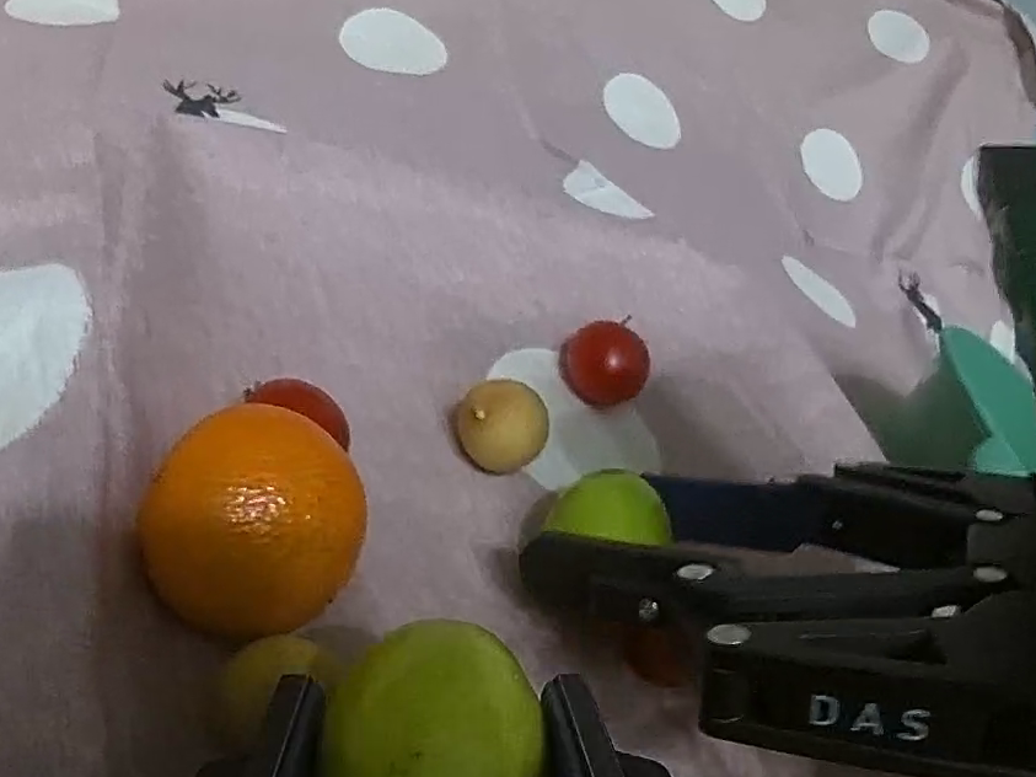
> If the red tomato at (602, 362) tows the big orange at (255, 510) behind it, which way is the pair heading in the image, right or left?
right
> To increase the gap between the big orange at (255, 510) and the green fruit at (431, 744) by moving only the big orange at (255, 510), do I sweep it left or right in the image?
left
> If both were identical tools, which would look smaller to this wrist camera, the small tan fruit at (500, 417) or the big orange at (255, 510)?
the small tan fruit
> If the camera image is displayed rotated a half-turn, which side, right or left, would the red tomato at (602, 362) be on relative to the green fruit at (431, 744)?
left
